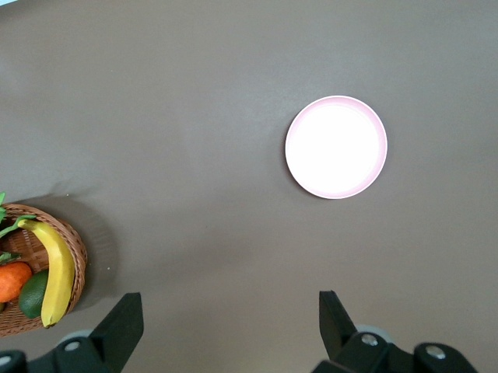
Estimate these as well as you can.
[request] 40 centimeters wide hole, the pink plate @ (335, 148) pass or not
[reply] Yes.
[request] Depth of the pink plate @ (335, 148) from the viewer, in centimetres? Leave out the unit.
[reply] 60
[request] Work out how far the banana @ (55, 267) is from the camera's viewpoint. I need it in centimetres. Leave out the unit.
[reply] 55
